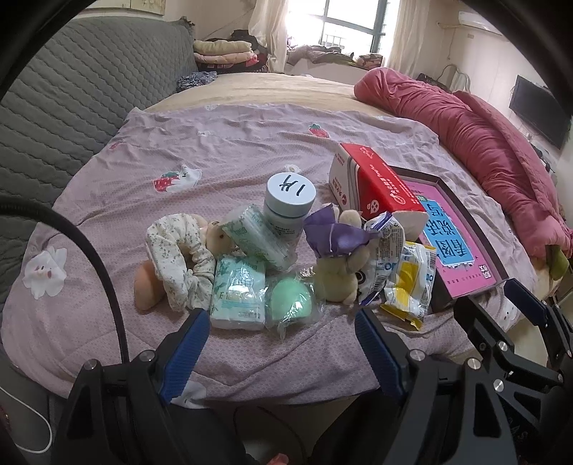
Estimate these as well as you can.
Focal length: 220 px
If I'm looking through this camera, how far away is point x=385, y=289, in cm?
23.2 centimetres.
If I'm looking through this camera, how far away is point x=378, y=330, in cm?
9.0 centimetres.
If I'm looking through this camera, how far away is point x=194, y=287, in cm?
20.6 centimetres.
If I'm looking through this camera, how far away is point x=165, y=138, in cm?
45.4 centimetres.
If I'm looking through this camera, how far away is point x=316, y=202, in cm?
34.5 centimetres.
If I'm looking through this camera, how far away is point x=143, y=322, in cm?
19.0 centimetres.
